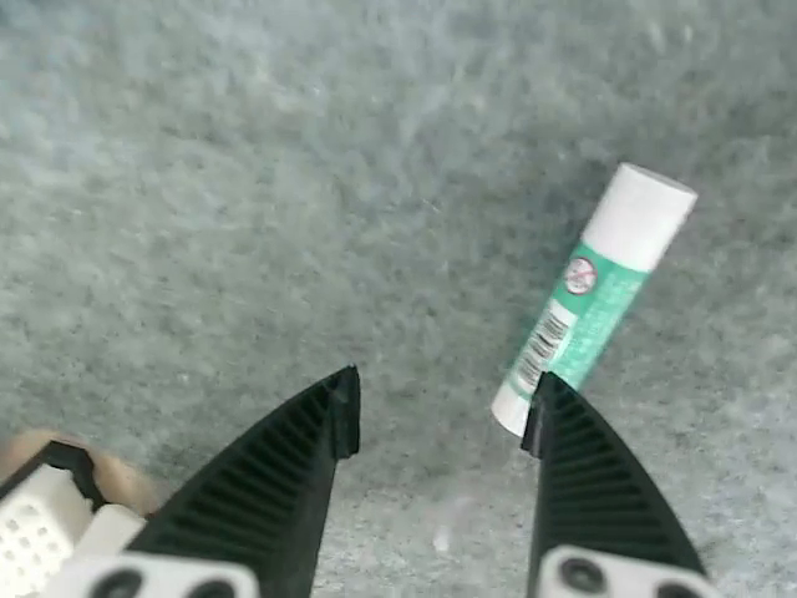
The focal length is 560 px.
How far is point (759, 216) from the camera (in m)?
0.156
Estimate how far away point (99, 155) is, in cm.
15.5
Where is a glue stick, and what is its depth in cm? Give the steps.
Position in the image: (595, 299)
Opposite edges: (555, 286), (619, 320)
Size in the image = sqrt((619 - 555)**2 + (320 - 286)**2) = 72 px
Actual size ~ 1.9 cm
Distance from the camera = focal length * actual size / size in the image = 560 * 1.9 / 72 = 14.8 cm
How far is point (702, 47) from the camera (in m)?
0.139
